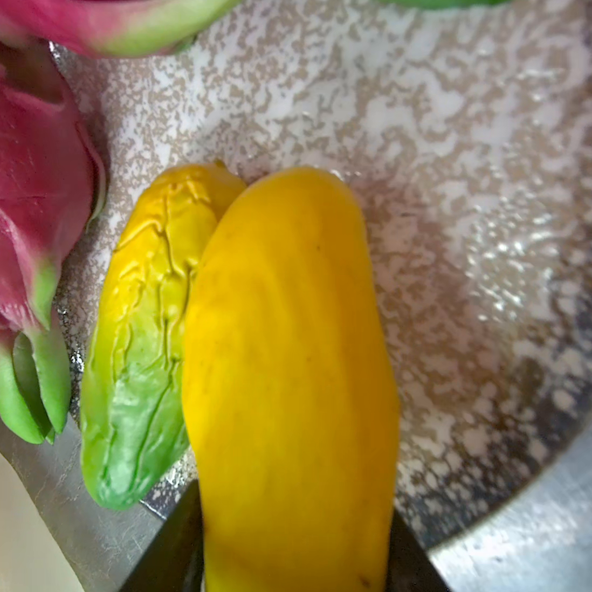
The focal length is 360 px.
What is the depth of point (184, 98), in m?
0.153
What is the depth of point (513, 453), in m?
0.097
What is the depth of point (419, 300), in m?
0.113
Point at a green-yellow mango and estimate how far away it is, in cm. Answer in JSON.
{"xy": [148, 339], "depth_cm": 11.1}
